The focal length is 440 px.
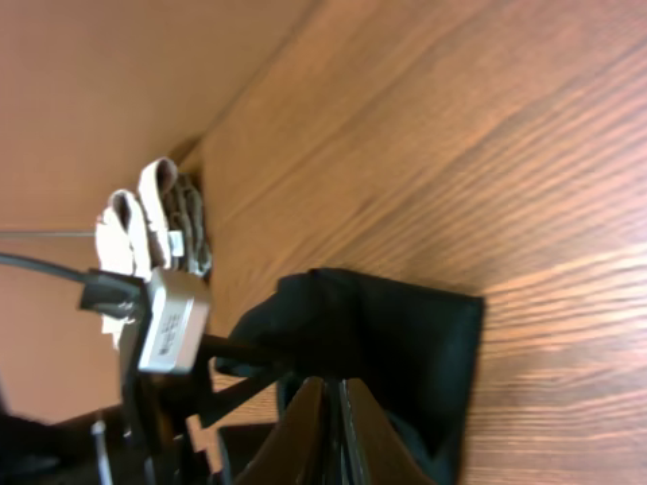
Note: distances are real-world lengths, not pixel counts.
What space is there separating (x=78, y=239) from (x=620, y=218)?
110.8 cm

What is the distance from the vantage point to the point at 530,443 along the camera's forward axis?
0.311 metres

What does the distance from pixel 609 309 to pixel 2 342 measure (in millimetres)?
1050

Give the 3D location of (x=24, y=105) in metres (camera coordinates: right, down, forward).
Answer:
(-0.373, -0.171, 0.547)

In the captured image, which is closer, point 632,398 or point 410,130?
point 632,398

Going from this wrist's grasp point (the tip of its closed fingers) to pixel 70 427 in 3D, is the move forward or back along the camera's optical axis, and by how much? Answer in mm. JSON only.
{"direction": "forward", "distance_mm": 122}

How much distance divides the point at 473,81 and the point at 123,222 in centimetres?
55.0

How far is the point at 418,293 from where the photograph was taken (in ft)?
1.232

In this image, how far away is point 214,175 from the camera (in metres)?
0.684

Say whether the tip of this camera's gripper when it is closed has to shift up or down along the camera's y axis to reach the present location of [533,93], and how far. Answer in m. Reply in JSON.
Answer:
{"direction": "up", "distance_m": 0.145}

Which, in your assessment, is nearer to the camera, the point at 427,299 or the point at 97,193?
the point at 427,299

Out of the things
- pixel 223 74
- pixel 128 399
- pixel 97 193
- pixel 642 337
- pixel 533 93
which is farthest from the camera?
pixel 97 193

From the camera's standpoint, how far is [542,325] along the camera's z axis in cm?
30.8

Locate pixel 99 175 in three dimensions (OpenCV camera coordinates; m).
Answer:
(-0.392, -0.117, 0.768)

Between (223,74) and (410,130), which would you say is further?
(223,74)

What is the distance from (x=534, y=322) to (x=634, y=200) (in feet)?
0.343

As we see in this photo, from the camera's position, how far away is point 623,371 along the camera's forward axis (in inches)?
10.62

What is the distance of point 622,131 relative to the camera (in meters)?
0.274

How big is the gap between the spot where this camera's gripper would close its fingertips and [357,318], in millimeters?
326

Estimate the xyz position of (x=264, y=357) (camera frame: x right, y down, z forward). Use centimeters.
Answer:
(-4.0, 7.9, 30.1)

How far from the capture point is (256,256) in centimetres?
58.8

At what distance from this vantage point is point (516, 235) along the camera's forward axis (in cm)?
32.4

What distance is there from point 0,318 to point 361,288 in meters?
0.859

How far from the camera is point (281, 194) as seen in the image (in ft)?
1.811

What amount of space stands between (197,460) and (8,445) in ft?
0.279

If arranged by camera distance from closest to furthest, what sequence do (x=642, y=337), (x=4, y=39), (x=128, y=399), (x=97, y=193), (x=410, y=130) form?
(x=128, y=399) → (x=642, y=337) → (x=410, y=130) → (x=4, y=39) → (x=97, y=193)

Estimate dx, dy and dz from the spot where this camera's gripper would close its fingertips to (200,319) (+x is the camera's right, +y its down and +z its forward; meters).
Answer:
(-0.062, 0.003, 0.119)
